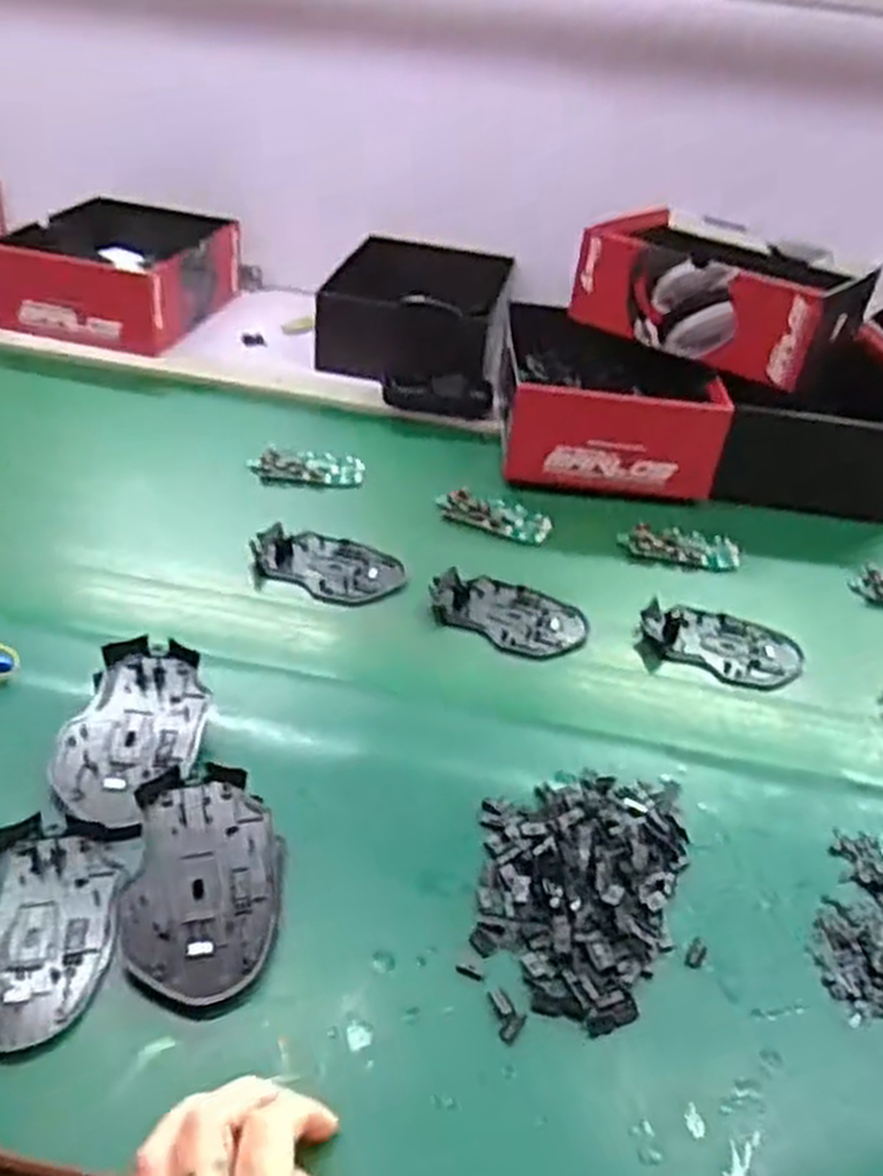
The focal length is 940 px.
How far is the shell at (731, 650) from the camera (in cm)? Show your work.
Edges: (639, 622), (802, 673)
True size ≈ 12.7 cm
Size in pixels = √((802 − 639)² + (673 − 622)²) = 171 px
Distance = focal length × true size ÷ size in pixels = 940 × 12.7 ÷ 171 = 69.8 cm
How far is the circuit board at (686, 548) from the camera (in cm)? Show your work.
Edges: (618, 537), (740, 559)
True size ≈ 10.5 cm
Size in pixels = √((740 − 618)² + (559 − 537)²) = 124 px
Distance = focal length × true size ÷ size in pixels = 940 × 10.5 ÷ 124 = 79.6 cm
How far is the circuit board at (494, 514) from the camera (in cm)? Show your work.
Edges: (436, 499), (551, 533)
True size ≈ 10.2 cm
Size in pixels = √((551 − 436)² + (533 − 499)²) = 120 px
Distance = focal length × true size ÷ size in pixels = 940 × 10.2 ÷ 120 = 79.9 cm
